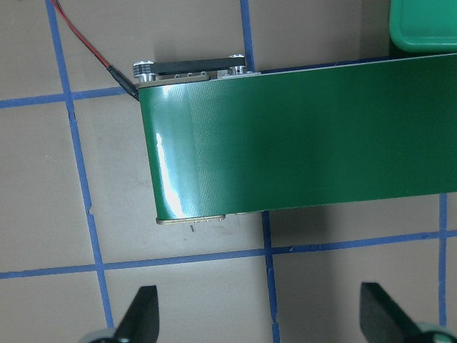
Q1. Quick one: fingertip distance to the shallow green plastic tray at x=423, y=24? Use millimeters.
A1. roughly 407 mm

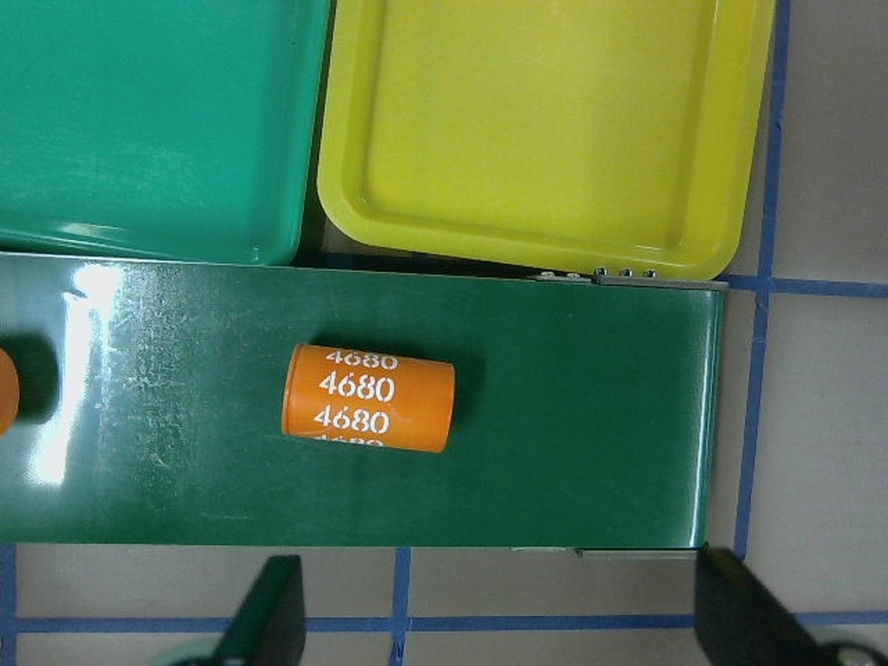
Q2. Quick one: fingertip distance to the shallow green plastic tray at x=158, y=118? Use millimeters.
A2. roughly 347 mm

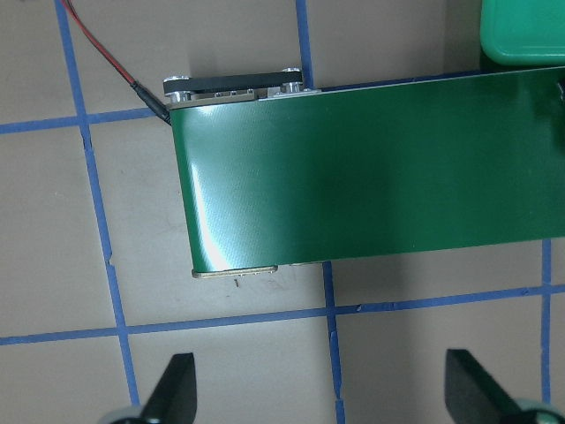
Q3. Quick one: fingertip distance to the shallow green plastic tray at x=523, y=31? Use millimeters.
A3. roughly 407 mm

